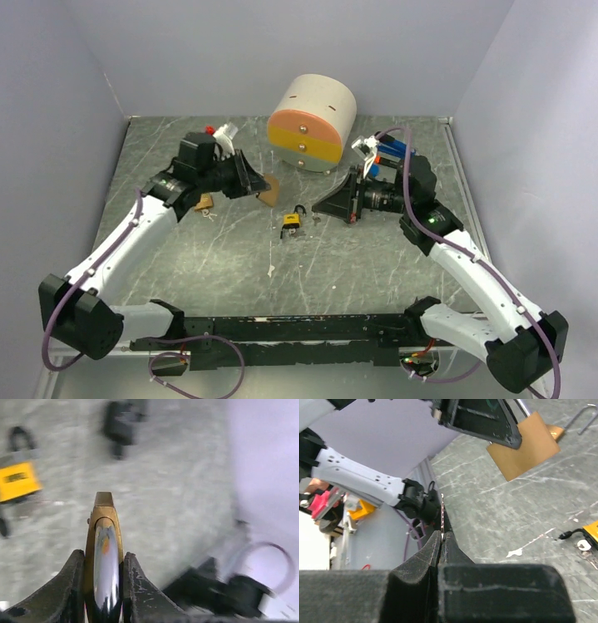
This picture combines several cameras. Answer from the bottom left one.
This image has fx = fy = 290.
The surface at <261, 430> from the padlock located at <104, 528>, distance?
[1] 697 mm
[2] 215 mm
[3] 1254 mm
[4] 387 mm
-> [1] 697 mm
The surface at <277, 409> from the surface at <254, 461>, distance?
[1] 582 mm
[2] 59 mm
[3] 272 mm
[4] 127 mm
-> [4] 127 mm
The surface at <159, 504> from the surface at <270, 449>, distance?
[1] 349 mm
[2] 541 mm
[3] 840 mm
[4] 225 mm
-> [1] 349 mm
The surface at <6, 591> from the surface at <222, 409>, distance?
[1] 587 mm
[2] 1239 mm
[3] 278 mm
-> [1] 587 mm
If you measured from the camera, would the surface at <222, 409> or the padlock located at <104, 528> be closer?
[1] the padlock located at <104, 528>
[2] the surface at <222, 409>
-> [1] the padlock located at <104, 528>
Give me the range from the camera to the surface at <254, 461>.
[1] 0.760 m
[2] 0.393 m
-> [1] 0.760 m
